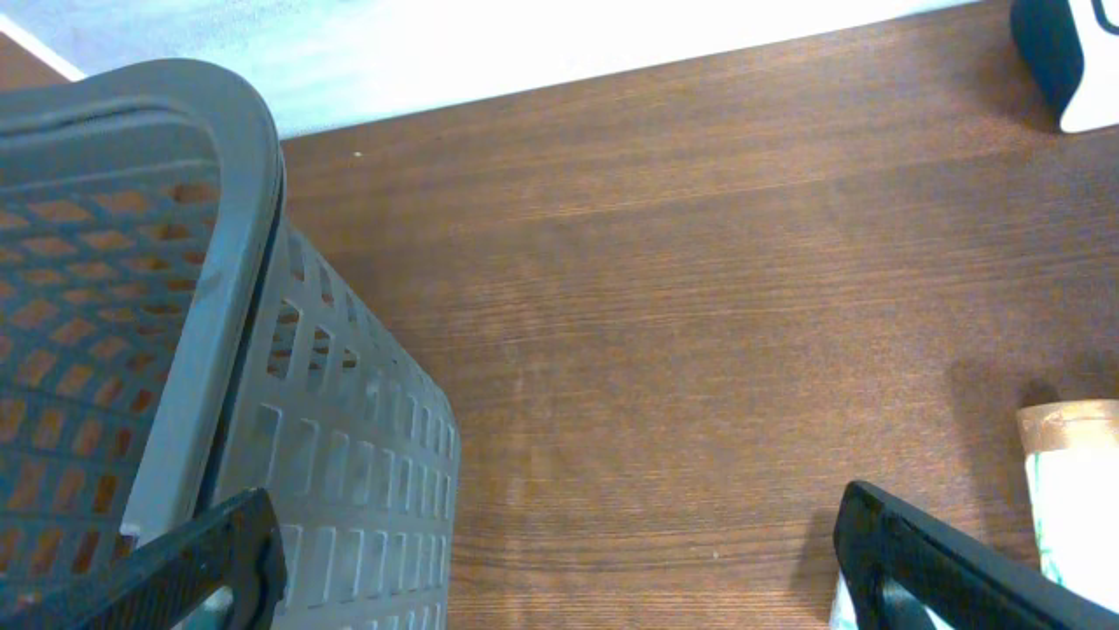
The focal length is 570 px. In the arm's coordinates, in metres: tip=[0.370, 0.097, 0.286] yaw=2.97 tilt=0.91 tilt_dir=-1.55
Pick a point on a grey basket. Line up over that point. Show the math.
Grey basket: pixel (158, 261)
Where the gripper would land: (671, 560)
Error right in the image ≈ -0.256 m
Error up in the image ≈ 0.145 m
Image right, in the arm's axes = (cos(yaw), sin(yaw)) = (cos(2.97), sin(2.97)) = (-0.985, 0.171)
Image up, in the arm's axes = (-sin(yaw), cos(yaw)) = (-0.171, -0.985)
Move = error right × image right + error up × image up = -0.256 × (-0.985, 0.171) + 0.145 × (-0.171, -0.985) = (0.227, -0.187) m
Target = tip + move = (0.370, 0.097) + (0.227, -0.187) = (0.597, -0.090) m
Distance to move = √(0.227² + (-0.187)²) = 0.294 m
Lined up to begin with (within 0.02 m)? 0.294 ≥ 0.02, so no
